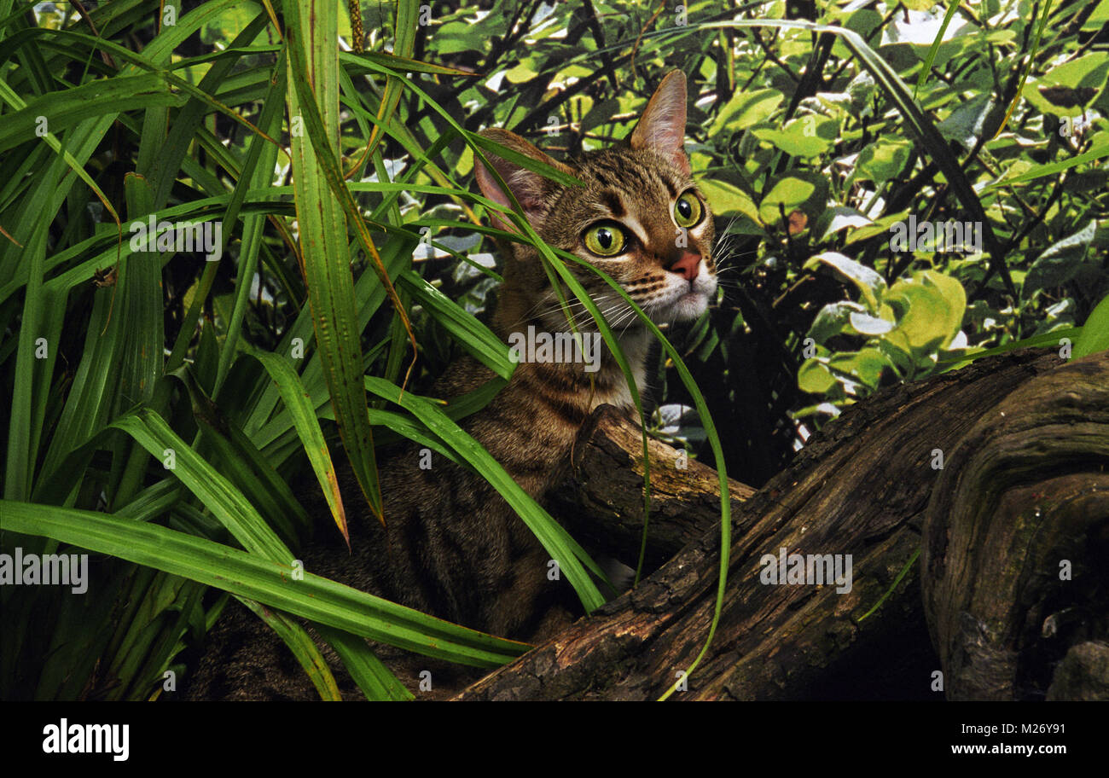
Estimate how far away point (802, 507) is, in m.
0.95
